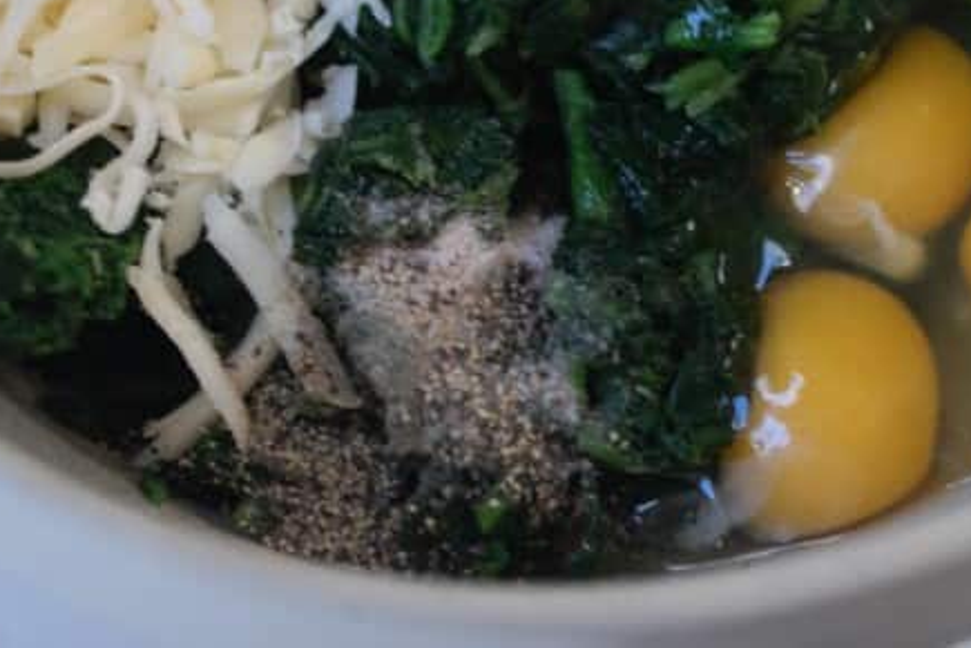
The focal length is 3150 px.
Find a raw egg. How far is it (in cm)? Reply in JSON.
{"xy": [831, 407], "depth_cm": 40.7}
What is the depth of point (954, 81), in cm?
43.5
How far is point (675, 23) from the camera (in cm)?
41.3
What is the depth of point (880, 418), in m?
0.41
